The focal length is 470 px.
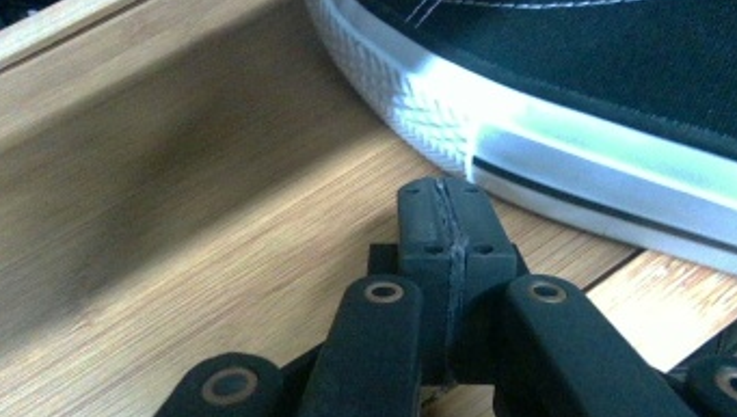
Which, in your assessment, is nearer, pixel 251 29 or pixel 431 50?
pixel 431 50

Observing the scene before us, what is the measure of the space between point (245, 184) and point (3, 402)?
0.252 ft

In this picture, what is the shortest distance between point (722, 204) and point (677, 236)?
1.3 cm

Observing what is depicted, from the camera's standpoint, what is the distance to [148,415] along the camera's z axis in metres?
0.108

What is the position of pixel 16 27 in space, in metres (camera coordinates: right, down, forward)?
(-0.138, -0.072, 0.190)

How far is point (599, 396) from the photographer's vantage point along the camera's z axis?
0.049 metres

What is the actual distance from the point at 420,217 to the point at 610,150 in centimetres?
3.9

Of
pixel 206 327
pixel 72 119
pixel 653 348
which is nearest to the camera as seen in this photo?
pixel 653 348

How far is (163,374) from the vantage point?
112 millimetres

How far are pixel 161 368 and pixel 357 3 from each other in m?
0.100

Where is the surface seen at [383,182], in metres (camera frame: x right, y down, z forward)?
(0.004, -0.007, 0.126)

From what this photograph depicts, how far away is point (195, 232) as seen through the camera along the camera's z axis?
130 millimetres

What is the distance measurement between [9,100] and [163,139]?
0.070m

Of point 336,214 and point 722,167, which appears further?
point 336,214

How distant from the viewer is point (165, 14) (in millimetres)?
182

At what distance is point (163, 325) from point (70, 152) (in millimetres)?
75

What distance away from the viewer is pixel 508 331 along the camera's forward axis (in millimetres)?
68

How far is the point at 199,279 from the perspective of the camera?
0.123 metres

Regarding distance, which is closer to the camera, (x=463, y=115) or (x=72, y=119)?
(x=463, y=115)

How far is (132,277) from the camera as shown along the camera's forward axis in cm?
12.7

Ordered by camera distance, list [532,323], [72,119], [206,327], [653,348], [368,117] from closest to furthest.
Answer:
[532,323], [653,348], [206,327], [368,117], [72,119]

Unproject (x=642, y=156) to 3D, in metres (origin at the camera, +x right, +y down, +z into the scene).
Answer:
(0.052, -0.010, 0.085)

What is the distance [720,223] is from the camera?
0.084 m
